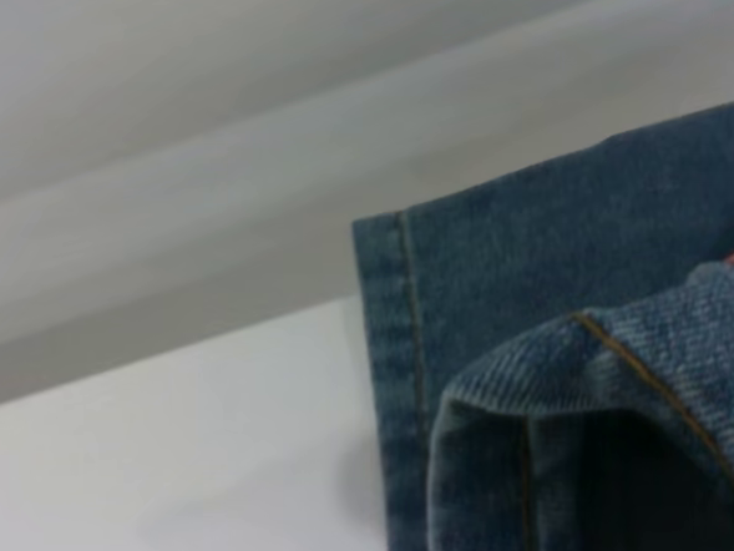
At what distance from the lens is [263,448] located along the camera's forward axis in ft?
0.799

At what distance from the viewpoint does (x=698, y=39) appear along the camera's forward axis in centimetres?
28.3

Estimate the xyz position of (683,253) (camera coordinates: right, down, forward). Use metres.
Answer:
(0.096, -0.007, 0.233)

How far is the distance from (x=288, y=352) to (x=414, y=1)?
0.403 feet

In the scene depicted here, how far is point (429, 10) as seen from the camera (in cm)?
25.4

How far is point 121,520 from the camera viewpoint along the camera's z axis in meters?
0.241

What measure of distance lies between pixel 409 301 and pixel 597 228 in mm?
62

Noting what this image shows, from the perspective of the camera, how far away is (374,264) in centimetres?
24.6

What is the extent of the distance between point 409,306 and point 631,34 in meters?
0.132

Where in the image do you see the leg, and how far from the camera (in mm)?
[487,298], 234 mm

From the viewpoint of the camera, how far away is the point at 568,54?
27.8 cm

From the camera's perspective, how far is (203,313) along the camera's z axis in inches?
10.63

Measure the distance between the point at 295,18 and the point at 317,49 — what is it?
12 mm

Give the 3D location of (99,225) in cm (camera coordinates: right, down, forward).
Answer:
(-10.0, -1.9, 28.7)

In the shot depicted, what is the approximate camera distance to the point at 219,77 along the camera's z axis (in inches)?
10.26
